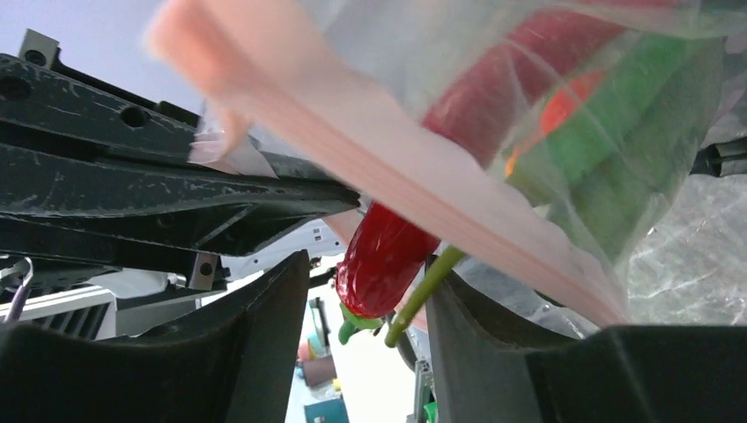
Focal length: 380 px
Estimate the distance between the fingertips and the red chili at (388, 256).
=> 1.0 cm.
